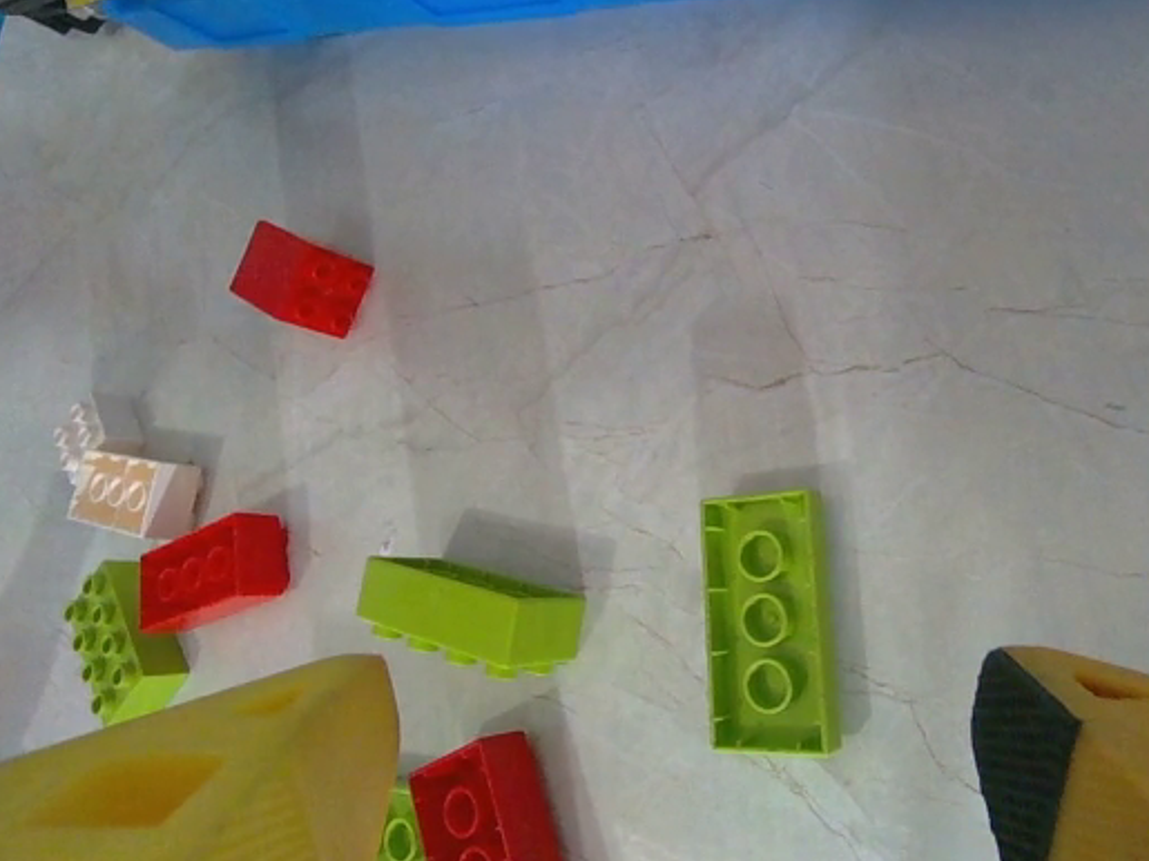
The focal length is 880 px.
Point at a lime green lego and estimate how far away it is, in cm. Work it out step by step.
Position in the image: (764, 543)
Edges: (764, 495), (778, 751)
Span in the image = √((778 - 764)² + (751 - 495)²) = 256 px
Real span ≈ 6.3 cm
Depth = focal length · real span / span in the image = 880 · 6.3 / 256 = 21.7 cm
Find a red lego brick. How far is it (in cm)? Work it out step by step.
Position in the image: (483, 801)
Edges: (421, 842), (550, 814)
Span in the image = √((550 - 421)² + (842 - 814)²) = 132 px
Real span ≈ 3.8 cm
Depth = focal length · real span / span in the image = 880 · 3.8 / 132 = 25.3 cm
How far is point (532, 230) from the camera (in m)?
0.309
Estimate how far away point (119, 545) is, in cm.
40.5
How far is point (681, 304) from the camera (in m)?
0.270
